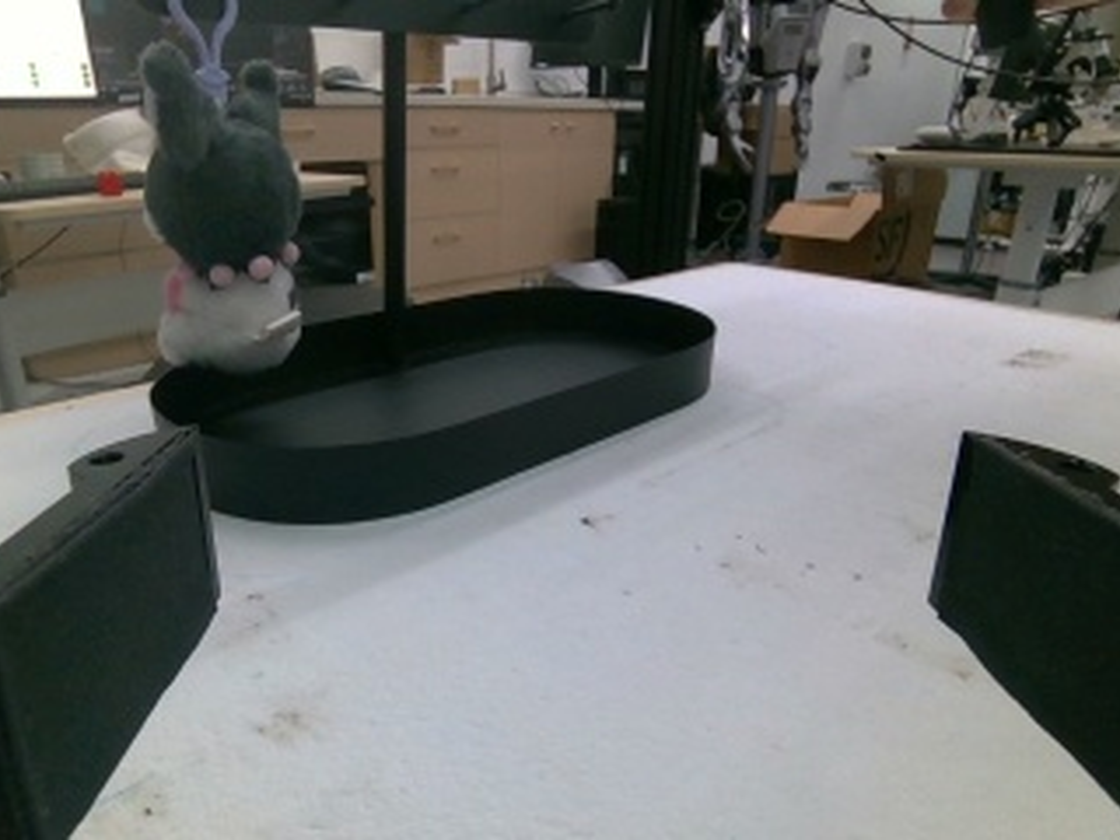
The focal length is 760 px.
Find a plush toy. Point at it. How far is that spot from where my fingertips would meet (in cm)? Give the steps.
Where the fingertips would meet: pixel (567, 462), depth: about 11.2 cm
Plush toy: pixel (222, 169), depth: about 28.8 cm
Ahead = object depth - fingertip depth = 28.8 - 11.2 = 17.6 cm
Right of the fingertips: about -11.5 cm
Down from the fingertips: about -10.1 cm
Total distance = sqrt(ahead^2 + right^2 + down^2) = sqrt(17.6^2 + (-11.5)^2 + (-10.1)^2) = 23.3 cm
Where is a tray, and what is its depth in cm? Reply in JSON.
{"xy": [428, 397], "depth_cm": 38.2}
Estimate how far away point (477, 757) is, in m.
0.166
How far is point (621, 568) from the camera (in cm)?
23.7
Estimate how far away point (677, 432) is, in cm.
34.2
